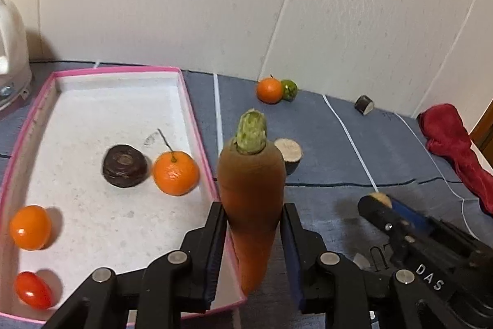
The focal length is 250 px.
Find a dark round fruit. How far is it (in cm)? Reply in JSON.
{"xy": [125, 165], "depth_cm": 19.8}
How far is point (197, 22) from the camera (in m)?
0.328
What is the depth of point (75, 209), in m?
0.172
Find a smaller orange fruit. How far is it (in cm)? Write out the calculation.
Pixel: (175, 172)
Opposite edges: (161, 154), (189, 191)
Apparent span = sqrt((189 - 161)^2 + (191 - 154)^2) = 46 px
Physical span ≈ 3.9 cm
Depth = focal length * physical span / apparent span = 250 * 3.9 / 46 = 21.2 cm
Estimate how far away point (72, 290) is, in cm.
12.5
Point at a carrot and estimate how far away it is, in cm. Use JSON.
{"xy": [250, 165], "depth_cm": 8.8}
